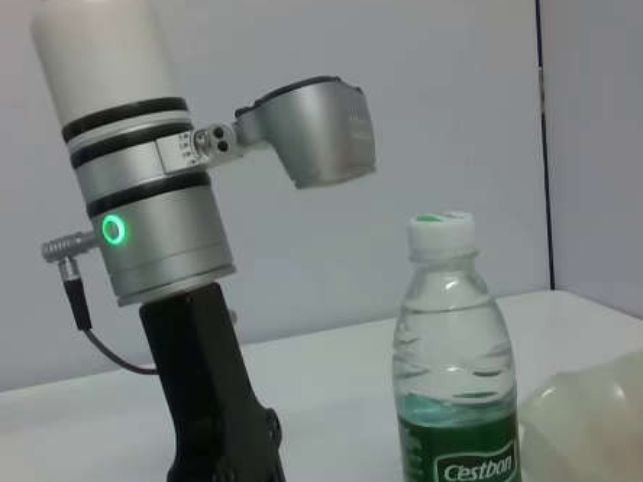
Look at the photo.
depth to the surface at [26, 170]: 31.7 inches
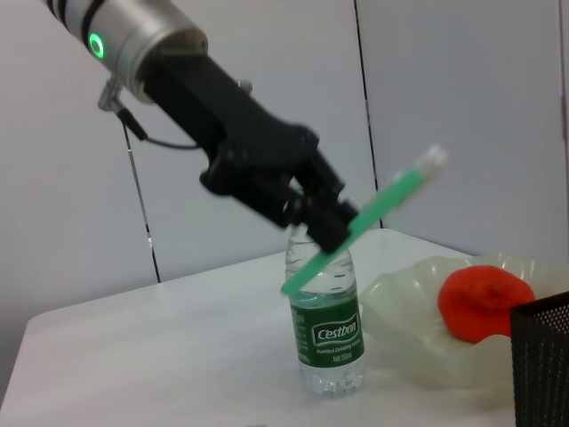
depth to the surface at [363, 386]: 18.7 inches
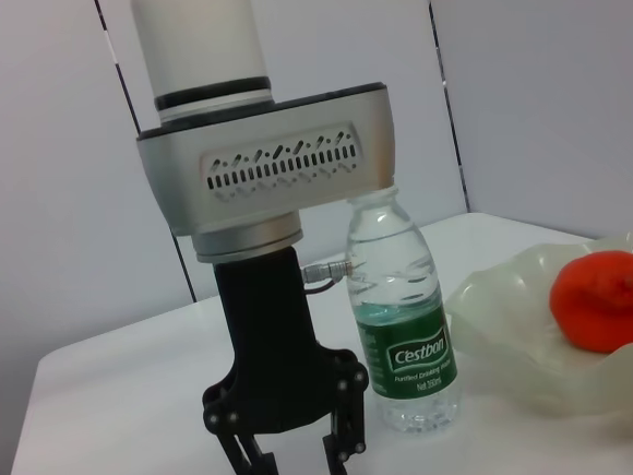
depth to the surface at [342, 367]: 13.9 inches
